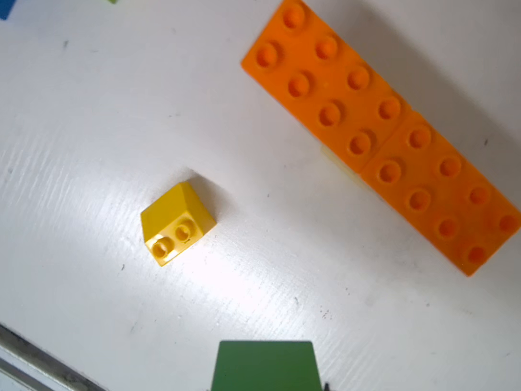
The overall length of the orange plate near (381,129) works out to 63mm.
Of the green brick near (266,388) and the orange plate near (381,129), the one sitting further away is the orange plate.
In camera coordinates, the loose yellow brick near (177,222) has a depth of 173mm.
